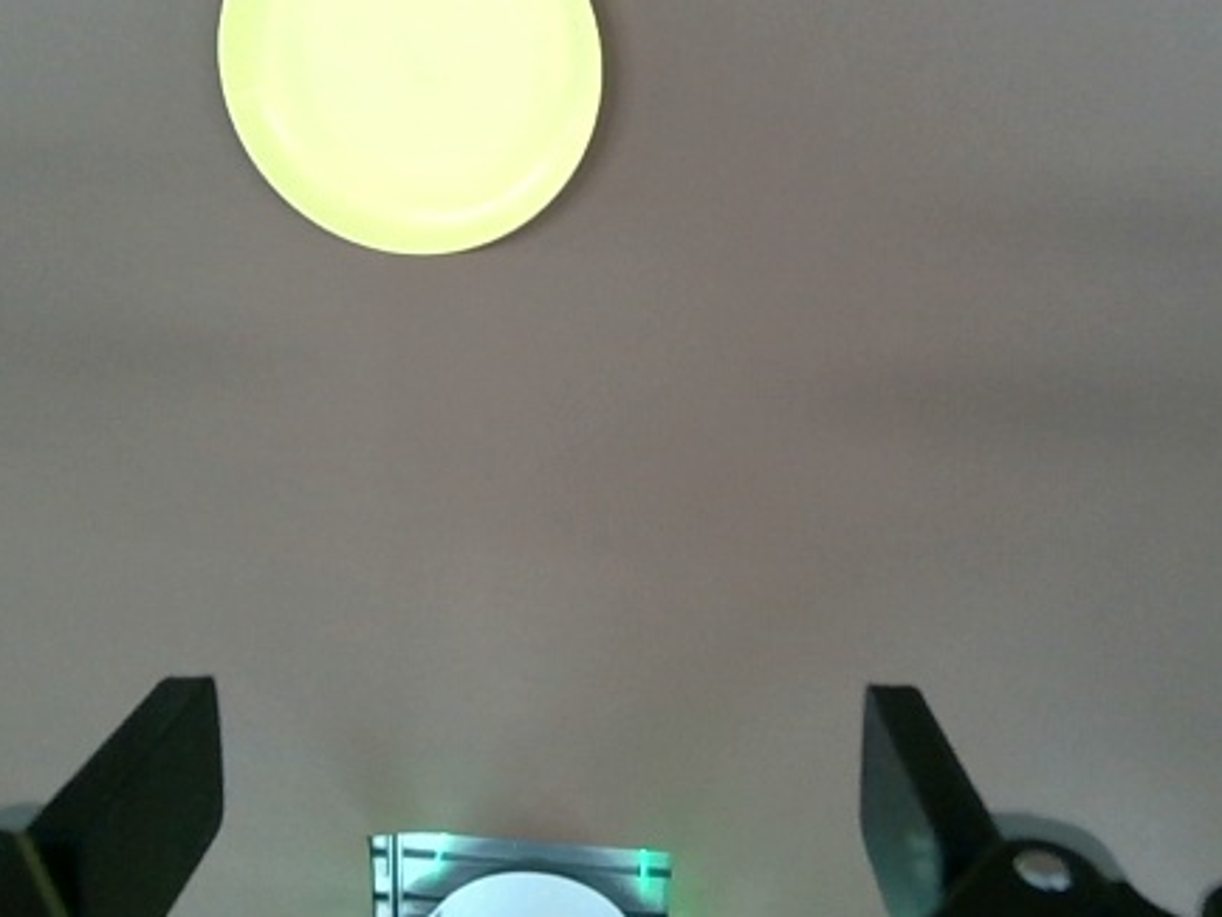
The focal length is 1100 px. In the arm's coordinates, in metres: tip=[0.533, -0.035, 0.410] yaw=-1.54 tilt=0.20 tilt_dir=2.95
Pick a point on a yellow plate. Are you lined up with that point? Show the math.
Yellow plate: pixel (407, 35)
Where the gripper would land: (632, 180)
Offset right in the picture: about -0.110 m
Offset up in the picture: about 0.073 m
Picture right, in the arm's axes = (cos(yaw), sin(yaw)) = (cos(-1.54), sin(-1.54)) = (0.031, -1.000)
Picture up, in the arm's axes = (-sin(yaw), cos(yaw)) = (1.000, 0.031)
Move = offset right * picture right + offset up * picture up = -0.110 * (0.031, -1.000) + 0.073 * (1.000, 0.031) = (0.070, 0.112) m
Target = tip + move = (0.533, -0.035) + (0.070, 0.112) = (0.603, 0.077) m
Distance to move = sqrt(0.070^2 + 0.112^2) = 0.132 m
Lined up (within 0.02 m)? 0.132 >= 0.02, so no
